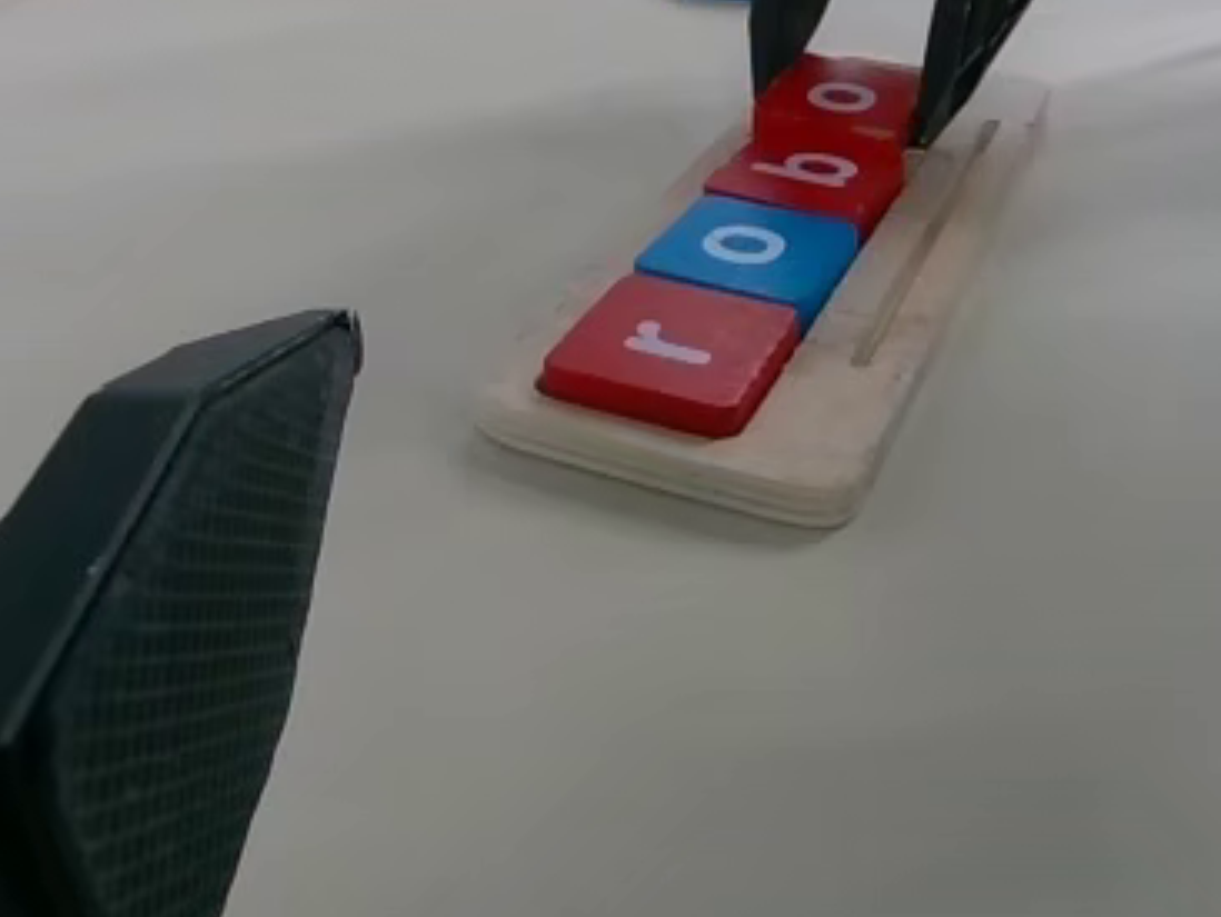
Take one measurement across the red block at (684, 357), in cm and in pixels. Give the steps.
True span ≈ 3.3 cm
Edges: (572, 333), (775, 377)
Span in the image = √((775 − 572)² + (377 − 333)²) = 208 px
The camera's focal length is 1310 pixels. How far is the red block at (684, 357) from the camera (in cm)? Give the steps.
Depth = focal length × true span / span in the image = 1310 × 3.3 / 208 = 20.8 cm
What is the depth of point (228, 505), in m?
0.075
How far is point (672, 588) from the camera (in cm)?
17.3
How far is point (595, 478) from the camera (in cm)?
19.4
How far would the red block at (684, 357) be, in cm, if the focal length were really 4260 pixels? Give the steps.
Depth = focal length × true span / span in the image = 4260 × 3.3 / 208 = 67.6 cm
